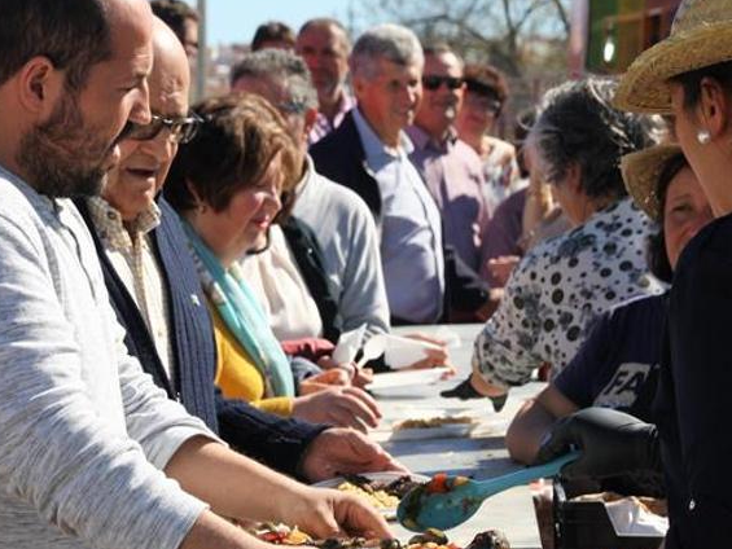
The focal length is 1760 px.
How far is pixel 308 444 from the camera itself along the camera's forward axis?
3.66 m

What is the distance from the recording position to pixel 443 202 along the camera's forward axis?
894cm

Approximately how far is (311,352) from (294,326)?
0.16 meters

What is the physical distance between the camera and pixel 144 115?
259 cm

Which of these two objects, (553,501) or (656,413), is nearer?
(656,413)

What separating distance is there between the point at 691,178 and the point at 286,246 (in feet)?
6.20

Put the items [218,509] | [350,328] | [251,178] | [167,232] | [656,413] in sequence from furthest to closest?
[350,328] > [251,178] > [167,232] > [218,509] > [656,413]

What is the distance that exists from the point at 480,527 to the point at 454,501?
603 millimetres

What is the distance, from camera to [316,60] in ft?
29.9

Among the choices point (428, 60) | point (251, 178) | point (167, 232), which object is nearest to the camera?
point (167, 232)

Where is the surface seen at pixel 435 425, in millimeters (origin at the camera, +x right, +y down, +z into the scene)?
(194, 418, 4872)

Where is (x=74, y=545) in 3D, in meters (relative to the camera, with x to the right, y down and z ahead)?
(-0.39, 0.36, 2.33)

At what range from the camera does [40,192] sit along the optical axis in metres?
2.37

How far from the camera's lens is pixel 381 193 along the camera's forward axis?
24.0ft

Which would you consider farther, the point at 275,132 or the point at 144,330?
the point at 275,132

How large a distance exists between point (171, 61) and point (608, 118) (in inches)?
61.9

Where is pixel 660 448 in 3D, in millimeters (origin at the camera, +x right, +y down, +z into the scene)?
(398, 236, 2384)

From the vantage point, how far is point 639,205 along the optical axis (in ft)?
13.0

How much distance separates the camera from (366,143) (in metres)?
7.45

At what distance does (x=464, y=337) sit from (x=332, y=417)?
8.70 ft

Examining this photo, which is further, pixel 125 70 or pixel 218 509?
pixel 218 509

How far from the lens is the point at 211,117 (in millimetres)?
4426

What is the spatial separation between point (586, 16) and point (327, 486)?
5273mm
